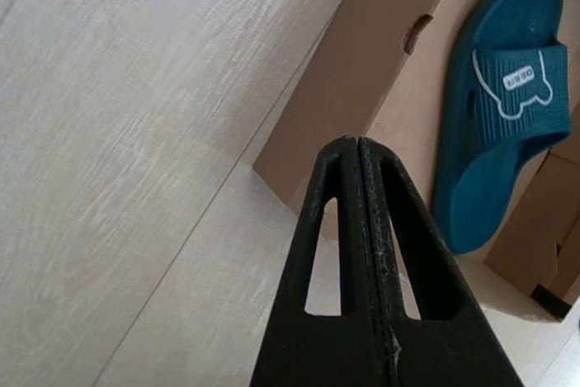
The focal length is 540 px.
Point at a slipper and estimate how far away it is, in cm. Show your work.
Position in the image: (505, 120)
Opposite edges: (444, 107), (569, 123)
Apparent span = √((569 - 444)² + (123 - 107)²) = 126 px
Real span ≈ 11.7 cm
Depth = focal length · real span / apparent span = 540 · 11.7 / 126 = 50.1 cm
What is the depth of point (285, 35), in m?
0.419
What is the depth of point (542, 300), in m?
0.535
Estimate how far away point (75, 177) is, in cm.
38.6
